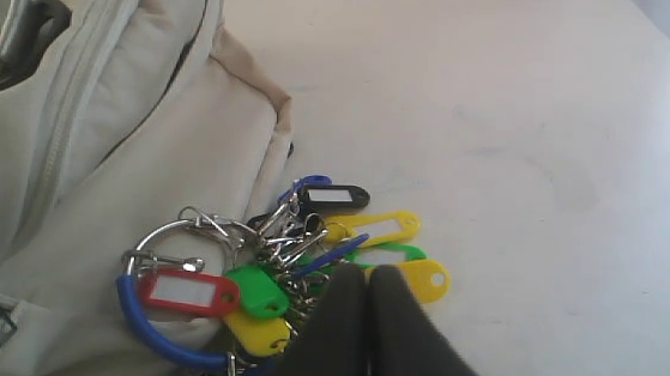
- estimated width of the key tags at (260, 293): 20 mm
